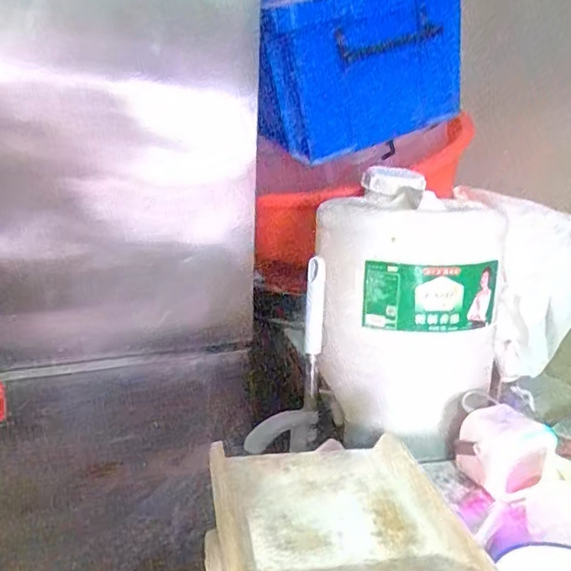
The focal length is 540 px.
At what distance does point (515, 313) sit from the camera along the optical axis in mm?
879

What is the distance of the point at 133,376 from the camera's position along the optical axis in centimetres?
83.5

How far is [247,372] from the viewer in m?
0.911

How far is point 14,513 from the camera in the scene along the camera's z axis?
0.811m

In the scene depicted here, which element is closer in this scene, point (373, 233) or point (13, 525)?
point (373, 233)

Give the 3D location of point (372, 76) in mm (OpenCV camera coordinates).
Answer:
(149, -358, 924)

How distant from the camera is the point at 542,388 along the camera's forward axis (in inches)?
40.22

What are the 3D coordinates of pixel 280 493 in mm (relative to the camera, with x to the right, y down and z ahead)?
(-6, 211, 546)

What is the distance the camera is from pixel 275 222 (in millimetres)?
1061

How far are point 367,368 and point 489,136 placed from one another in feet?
2.080

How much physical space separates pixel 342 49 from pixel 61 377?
65.8 centimetres

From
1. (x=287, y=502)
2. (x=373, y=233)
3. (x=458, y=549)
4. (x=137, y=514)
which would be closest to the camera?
(x=458, y=549)

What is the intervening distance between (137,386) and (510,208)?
74.7 cm

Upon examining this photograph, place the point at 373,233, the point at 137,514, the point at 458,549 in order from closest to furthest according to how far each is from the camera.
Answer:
the point at 458,549 → the point at 373,233 → the point at 137,514

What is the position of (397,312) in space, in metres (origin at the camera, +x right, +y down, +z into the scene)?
(0.144, 0.035, 0.693)

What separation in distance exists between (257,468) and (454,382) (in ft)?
0.979

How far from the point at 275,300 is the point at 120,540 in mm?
615

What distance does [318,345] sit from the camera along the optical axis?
763 millimetres

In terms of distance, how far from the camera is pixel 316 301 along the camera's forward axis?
753mm

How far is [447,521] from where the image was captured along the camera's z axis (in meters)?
0.479

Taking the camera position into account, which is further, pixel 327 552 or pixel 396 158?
pixel 396 158

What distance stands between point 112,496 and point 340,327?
1.546 ft

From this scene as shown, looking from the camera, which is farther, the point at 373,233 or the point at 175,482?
the point at 175,482
